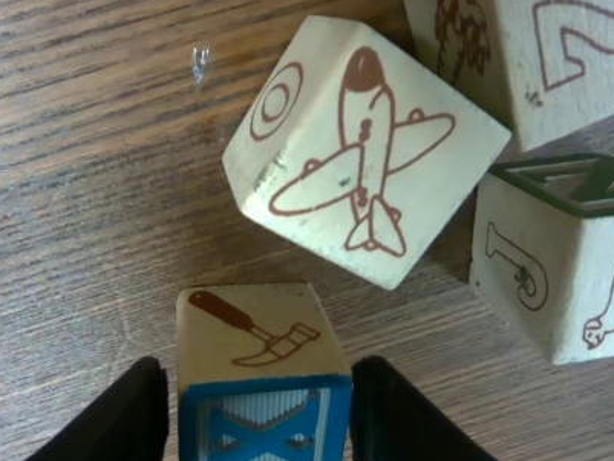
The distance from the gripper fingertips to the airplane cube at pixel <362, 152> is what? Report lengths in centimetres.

5.1

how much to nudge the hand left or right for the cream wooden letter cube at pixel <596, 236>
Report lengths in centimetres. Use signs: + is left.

-5.5

